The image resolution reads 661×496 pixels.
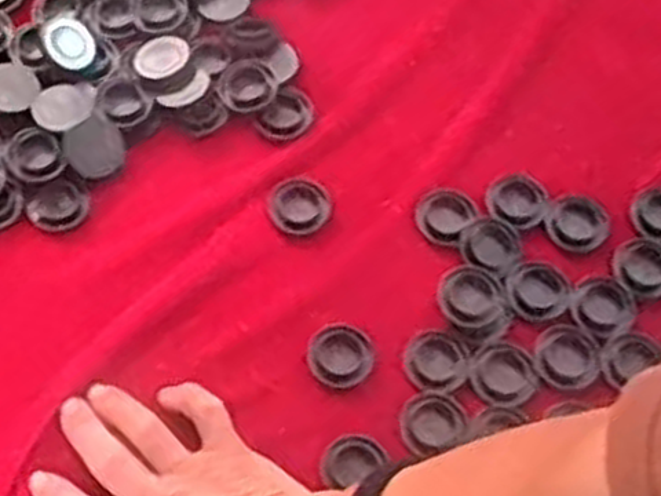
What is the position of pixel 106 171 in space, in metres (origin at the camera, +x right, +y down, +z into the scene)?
(-0.125, -0.042, 0.607)

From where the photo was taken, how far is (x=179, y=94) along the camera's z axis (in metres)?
0.624

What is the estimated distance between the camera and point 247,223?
598mm

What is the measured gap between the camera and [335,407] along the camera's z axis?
564 mm

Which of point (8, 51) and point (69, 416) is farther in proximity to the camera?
point (8, 51)

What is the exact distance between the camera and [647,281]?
59.5 centimetres

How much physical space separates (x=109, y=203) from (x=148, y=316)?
71mm

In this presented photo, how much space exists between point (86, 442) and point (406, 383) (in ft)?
0.534

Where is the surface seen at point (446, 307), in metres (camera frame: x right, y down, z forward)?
(0.060, 0.031, 0.577)

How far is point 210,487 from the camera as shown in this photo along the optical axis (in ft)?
1.697

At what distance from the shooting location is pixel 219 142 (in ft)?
2.042

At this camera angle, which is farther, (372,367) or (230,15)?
(230,15)

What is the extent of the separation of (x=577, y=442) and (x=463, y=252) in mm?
236

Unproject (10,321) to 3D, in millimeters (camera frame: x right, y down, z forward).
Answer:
(-168, 39, 572)

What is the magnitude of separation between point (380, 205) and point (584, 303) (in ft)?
0.395

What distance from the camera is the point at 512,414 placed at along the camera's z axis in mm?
557

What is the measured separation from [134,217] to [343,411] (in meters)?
0.157

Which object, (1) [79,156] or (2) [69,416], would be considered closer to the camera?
(2) [69,416]

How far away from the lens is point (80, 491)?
52.2 cm

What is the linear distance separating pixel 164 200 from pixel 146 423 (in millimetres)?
133

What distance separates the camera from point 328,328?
56.9 centimetres
